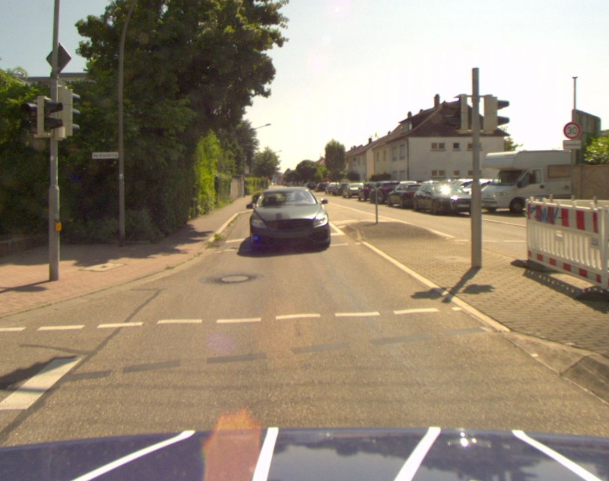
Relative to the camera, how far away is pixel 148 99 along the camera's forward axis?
12617 millimetres

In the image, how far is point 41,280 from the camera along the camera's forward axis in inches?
340

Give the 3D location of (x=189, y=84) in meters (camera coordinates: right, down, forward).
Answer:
(-3.69, -4.94, 14.46)

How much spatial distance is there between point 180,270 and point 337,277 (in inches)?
135

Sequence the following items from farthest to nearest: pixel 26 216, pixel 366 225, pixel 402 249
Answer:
pixel 366 225
pixel 26 216
pixel 402 249

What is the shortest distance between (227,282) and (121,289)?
1.81m

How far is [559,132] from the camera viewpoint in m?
16.8

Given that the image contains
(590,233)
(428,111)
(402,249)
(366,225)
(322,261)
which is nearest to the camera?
(590,233)

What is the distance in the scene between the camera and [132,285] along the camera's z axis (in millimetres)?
8493

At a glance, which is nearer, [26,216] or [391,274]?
[391,274]

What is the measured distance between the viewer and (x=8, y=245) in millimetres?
10709

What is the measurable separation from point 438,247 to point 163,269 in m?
6.16

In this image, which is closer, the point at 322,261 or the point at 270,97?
the point at 322,261

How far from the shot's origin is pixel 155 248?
40.9 ft

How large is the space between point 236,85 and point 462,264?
9.93 metres

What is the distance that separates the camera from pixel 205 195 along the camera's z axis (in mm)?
22044

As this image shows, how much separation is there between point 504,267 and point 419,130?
43.7 m

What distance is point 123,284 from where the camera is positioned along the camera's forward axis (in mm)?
8513

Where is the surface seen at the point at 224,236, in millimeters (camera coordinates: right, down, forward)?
(-2756, -162, 15875)

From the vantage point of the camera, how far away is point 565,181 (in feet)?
74.6

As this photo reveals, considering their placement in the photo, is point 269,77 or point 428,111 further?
point 428,111

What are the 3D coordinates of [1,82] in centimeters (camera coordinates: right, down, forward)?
(-834, -432, 1215)

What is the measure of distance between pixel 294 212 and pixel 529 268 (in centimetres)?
552
